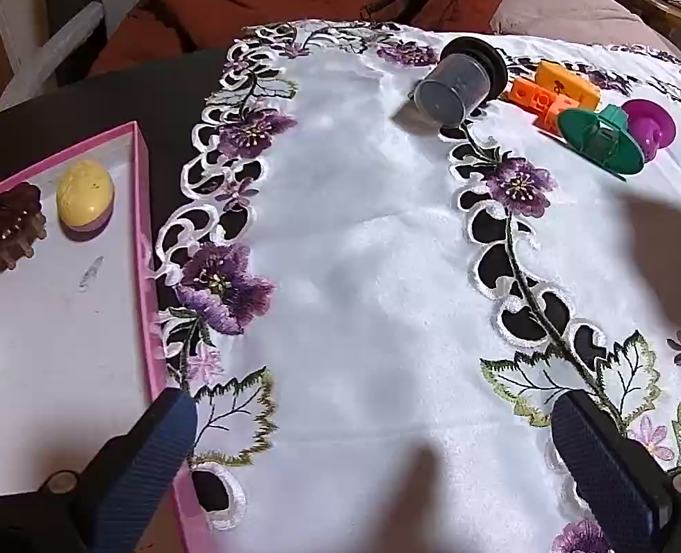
Question: Camera distance of the surface at column 535, row 468? Measure in inches. No need to be exact. Say it as you would aloud.
Answer: Six inches.

Question: Camera distance of the surface at column 9, row 236? Measure in inches. No need to be exact. Say it as you would aloud.
Answer: Eight inches.

Question: Camera distance of the surface at column 565, row 93? Measure in inches. No need to be exact. Say it as you would aloud.
Answer: Thirteen inches.

